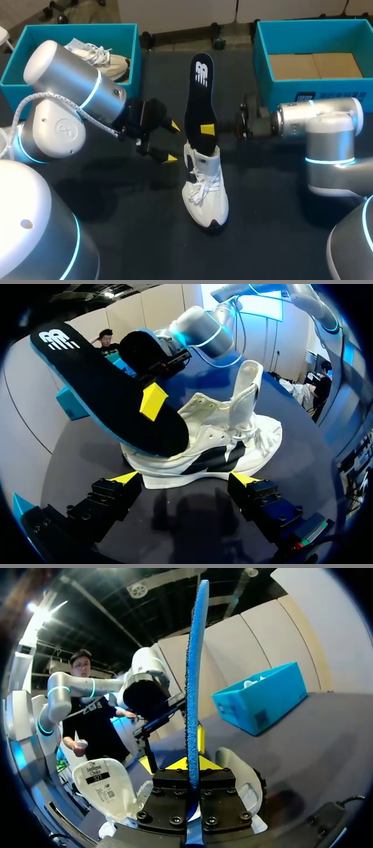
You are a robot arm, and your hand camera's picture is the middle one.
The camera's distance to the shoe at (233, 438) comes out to 158 millimeters.
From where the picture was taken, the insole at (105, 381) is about 87 millimeters away.
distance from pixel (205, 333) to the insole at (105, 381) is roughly 229 millimeters
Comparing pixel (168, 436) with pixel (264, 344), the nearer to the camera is pixel (168, 436).
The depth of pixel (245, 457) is 170 millimeters.
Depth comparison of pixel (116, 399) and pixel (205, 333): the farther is pixel (205, 333).
